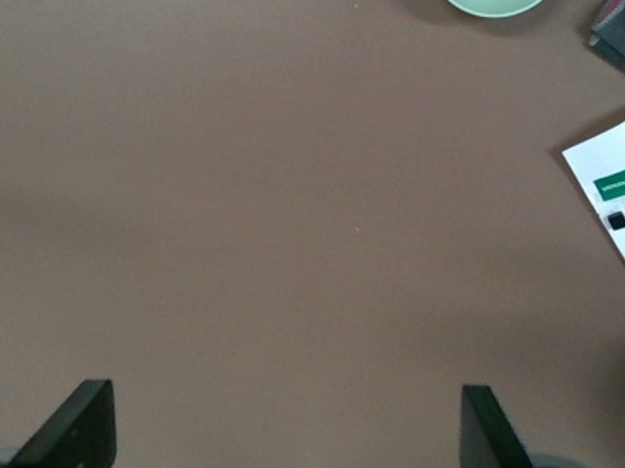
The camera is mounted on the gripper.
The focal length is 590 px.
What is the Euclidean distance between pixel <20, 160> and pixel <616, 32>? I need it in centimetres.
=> My estimate is 58.7 centimetres.
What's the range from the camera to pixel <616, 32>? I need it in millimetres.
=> I'd estimate 498 millimetres.
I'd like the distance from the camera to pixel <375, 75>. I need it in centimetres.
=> 54.9 centimetres from the camera.
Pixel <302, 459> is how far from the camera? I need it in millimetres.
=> Its depth is about 664 millimetres.
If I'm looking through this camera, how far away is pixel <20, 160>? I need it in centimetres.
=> That's 60.5 centimetres.
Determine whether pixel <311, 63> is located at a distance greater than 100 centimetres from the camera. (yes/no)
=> No.
